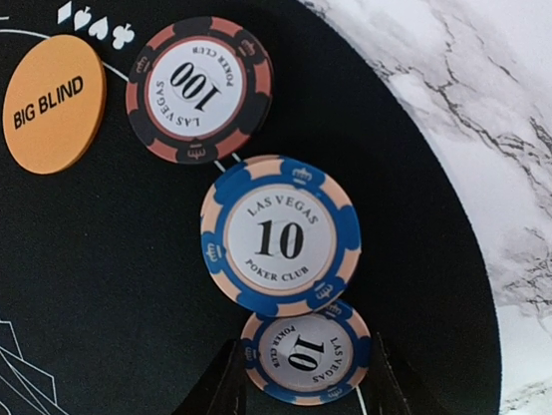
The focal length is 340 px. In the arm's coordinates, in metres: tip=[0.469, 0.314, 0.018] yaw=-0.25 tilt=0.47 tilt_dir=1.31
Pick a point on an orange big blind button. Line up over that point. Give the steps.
Orange big blind button: pixel (56, 93)
Where the gripper would land: (307, 355)
Gap right in the image ≈ -0.083 m
Gap up in the image ≈ 0.082 m
Image right, in the arm's axes = (cos(yaw), sin(yaw)) = (cos(-0.25), sin(-0.25)) = (0.969, -0.247)
Image up, in the arm's axes = (-sin(yaw), cos(yaw)) = (0.247, 0.969)
Move = gap right × image right + gap up × image up = -0.083 × (0.969, -0.247) + 0.082 × (0.247, 0.969) = (-0.060, 0.100) m
Goal = tip + move = (0.469, 0.314) + (-0.060, 0.100) = (0.409, 0.414) m
Length of the move = √((-0.060)² + 0.100²) = 0.117 m
Lined up to begin with (within 0.02 m)? 0.117 ≥ 0.02, so no
